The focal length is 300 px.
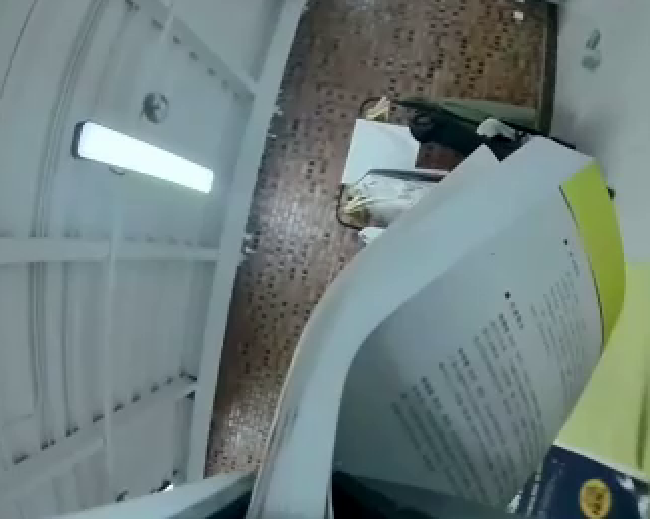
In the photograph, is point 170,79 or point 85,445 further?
point 170,79

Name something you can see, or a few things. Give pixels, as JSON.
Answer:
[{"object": "blue book", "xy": [596, 495]}, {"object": "white book", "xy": [463, 361]}]

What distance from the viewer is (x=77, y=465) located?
1.596m

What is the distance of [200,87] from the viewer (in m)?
2.536

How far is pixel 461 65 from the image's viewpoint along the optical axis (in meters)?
2.534

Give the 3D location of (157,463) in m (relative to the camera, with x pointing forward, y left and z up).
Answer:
(2.755, 2.002, -2.358)

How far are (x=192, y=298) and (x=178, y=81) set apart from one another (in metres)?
2.066

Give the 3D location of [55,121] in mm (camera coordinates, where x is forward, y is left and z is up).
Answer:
(1370, 1507, 885)

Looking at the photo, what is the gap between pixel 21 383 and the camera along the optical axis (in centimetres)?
127.0

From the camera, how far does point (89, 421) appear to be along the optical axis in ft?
5.908

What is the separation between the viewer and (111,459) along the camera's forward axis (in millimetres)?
1783

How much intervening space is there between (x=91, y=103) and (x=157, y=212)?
3.292ft

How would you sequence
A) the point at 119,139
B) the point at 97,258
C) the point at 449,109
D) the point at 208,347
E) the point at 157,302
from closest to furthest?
the point at 119,139 → the point at 97,258 → the point at 449,109 → the point at 157,302 → the point at 208,347

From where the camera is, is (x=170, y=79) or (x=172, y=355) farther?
(x=172, y=355)

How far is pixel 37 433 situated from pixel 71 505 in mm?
853

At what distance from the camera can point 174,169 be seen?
1.919 meters

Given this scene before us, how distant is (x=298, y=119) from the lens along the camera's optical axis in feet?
9.521

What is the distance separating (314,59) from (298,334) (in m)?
2.725
